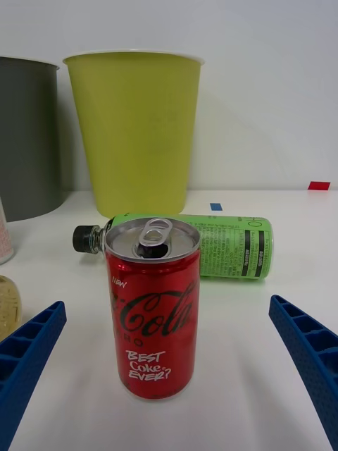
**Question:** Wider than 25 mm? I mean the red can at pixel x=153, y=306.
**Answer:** yes

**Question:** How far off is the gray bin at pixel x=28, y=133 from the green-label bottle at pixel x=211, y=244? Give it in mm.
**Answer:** 323

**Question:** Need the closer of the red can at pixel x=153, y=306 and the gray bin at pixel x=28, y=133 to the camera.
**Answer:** red can

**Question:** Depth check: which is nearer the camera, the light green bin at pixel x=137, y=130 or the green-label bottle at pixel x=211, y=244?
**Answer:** green-label bottle

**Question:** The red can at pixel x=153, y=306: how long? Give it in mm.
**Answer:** 109

